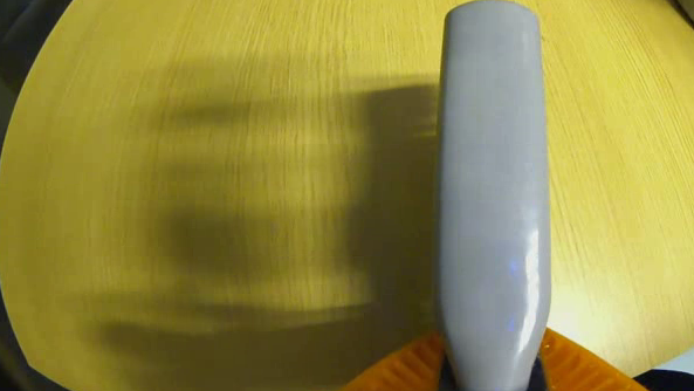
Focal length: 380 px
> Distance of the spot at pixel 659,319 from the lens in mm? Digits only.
157
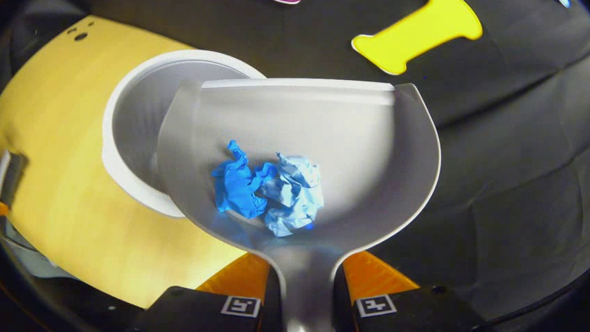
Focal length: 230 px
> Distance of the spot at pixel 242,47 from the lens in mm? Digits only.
395
